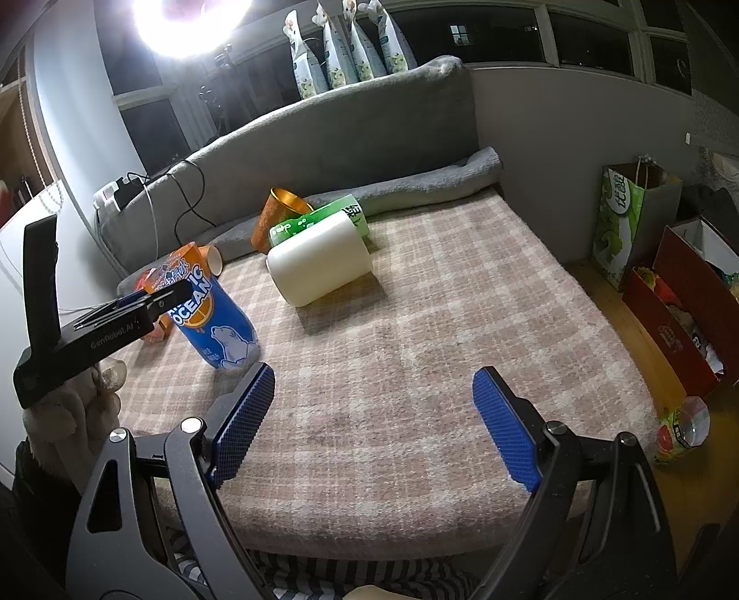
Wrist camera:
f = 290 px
### which is deeper the spot at pixel 428,469 or the spot at pixel 361,249
The spot at pixel 361,249

### Check which of the spot at pixel 453,454 and the spot at pixel 403,162 is farther from the camera.
The spot at pixel 403,162

### distance from camera to the spot at pixel 577,348? No need to be exact.
Approximately 17 centimeters

### How far is it from the spot at pixel 403,162 over to the spot at pixel 577,348? No need to be exact.
Approximately 36 centimeters

